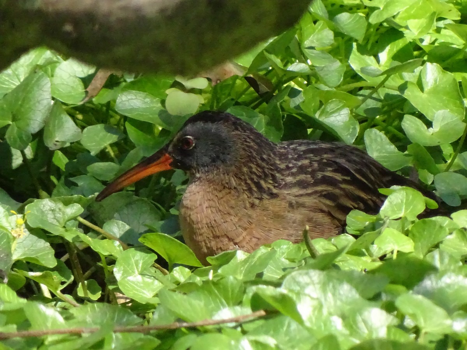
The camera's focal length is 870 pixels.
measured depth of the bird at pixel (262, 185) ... 45.1 centimetres.
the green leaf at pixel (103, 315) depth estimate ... 32.2 centimetres.
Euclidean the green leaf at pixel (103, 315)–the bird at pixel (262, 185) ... 15.1 centimetres.
